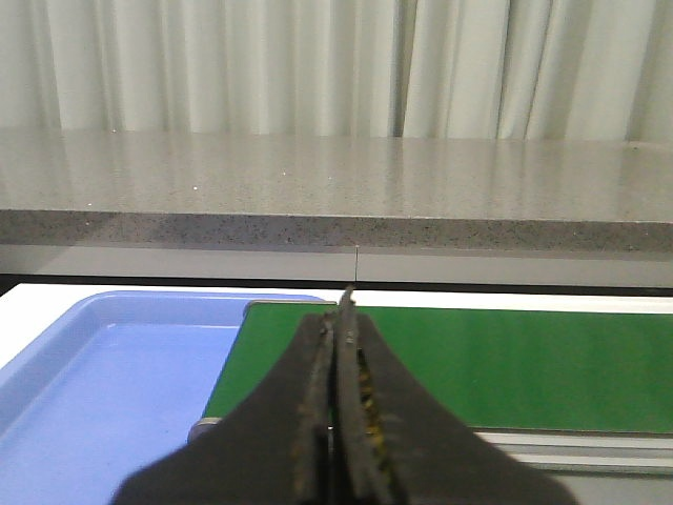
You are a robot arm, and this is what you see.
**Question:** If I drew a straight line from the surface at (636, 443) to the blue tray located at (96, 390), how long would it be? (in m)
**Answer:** Approx. 0.398 m.

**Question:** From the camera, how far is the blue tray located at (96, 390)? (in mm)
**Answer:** Approx. 435 mm.

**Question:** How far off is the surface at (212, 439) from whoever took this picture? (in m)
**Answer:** Approx. 0.068 m.

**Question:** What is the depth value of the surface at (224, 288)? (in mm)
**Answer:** Approx. 645 mm.

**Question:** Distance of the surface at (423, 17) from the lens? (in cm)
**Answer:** Approx. 108.1 cm.

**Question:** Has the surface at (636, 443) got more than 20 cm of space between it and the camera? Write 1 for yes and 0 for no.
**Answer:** 1

